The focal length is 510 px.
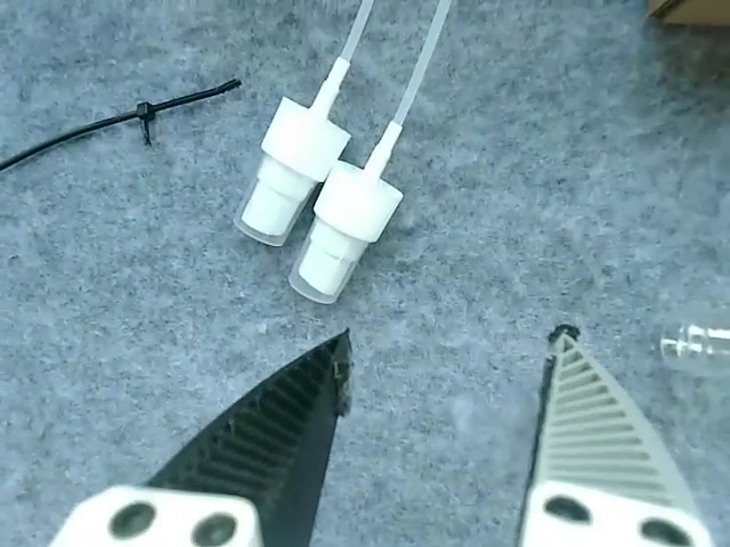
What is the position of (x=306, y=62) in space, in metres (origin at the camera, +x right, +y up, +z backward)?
(-0.018, 0.066, -0.161)

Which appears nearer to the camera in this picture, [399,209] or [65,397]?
[399,209]

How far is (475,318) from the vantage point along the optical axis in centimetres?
16.7

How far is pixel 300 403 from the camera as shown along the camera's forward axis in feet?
0.345

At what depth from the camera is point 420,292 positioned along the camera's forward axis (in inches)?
6.61

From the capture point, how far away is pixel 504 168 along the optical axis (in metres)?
0.157

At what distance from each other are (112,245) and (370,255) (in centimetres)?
9.2

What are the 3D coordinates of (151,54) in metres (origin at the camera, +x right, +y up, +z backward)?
(-0.070, 0.072, -0.169)

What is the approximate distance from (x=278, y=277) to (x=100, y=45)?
3.80 inches

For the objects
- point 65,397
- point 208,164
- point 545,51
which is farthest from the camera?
point 65,397

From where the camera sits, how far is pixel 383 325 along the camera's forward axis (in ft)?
0.563

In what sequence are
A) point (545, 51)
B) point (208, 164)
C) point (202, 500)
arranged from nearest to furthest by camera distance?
point (202, 500) < point (545, 51) < point (208, 164)

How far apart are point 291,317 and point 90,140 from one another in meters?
0.092

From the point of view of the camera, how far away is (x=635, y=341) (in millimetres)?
160

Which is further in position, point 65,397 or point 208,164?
point 65,397

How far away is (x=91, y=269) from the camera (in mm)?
185

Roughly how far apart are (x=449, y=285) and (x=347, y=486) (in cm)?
8.1

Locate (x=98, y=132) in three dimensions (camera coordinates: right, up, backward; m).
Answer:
(-0.090, 0.048, -0.176)

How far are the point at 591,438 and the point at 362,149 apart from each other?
107 mm

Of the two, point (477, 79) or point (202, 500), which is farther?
point (477, 79)

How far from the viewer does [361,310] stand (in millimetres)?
172

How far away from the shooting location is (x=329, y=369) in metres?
0.117

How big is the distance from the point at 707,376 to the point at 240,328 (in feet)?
0.495
